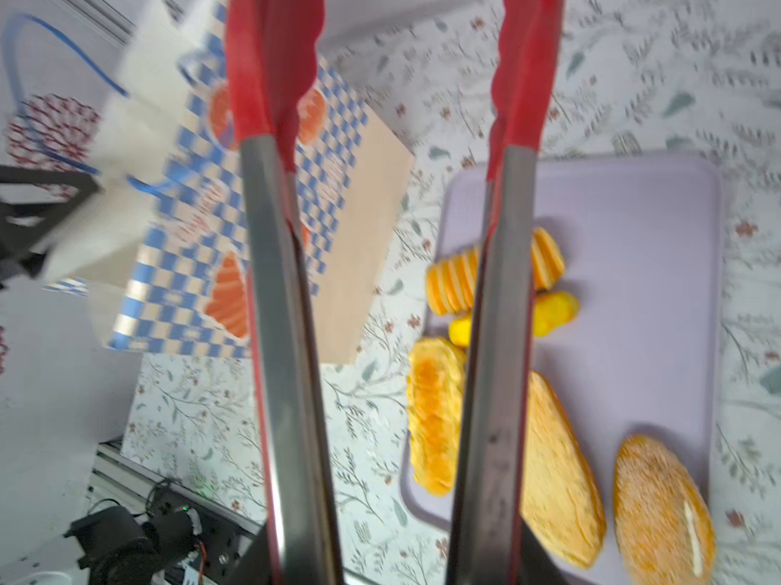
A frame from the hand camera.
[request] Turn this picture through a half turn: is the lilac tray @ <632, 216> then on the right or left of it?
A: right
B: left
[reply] B: left
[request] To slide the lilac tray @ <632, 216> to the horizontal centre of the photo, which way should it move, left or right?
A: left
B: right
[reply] A: left
